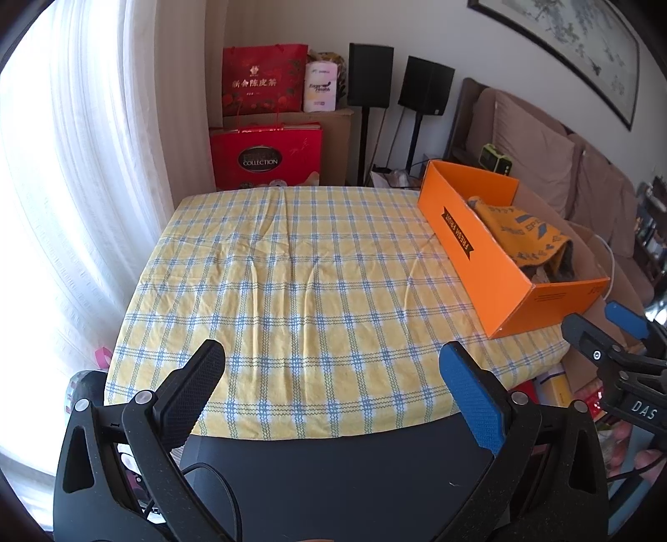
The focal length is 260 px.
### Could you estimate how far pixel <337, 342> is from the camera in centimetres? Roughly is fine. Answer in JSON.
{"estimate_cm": 25}

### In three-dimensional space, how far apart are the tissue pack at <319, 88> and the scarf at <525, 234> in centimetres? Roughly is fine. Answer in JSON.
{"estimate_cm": 66}

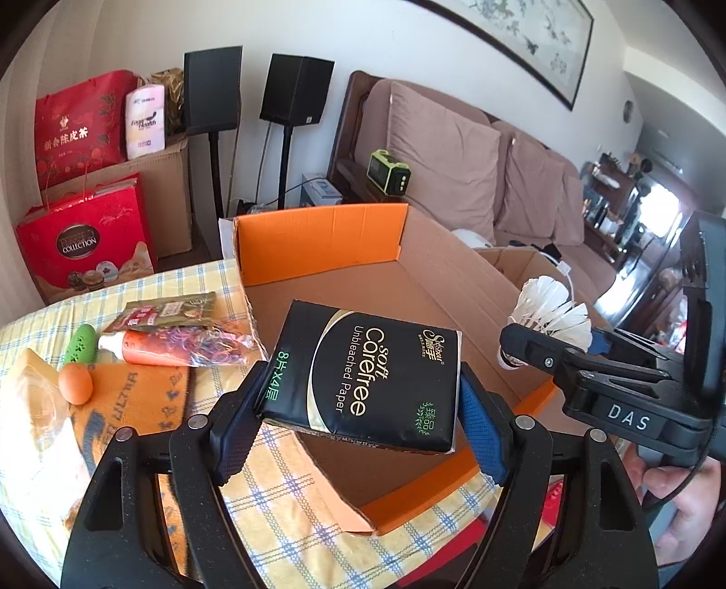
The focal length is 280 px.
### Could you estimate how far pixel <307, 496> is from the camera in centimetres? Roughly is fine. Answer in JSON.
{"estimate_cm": 17}

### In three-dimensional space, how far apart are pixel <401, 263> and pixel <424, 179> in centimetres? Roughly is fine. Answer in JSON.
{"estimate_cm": 51}

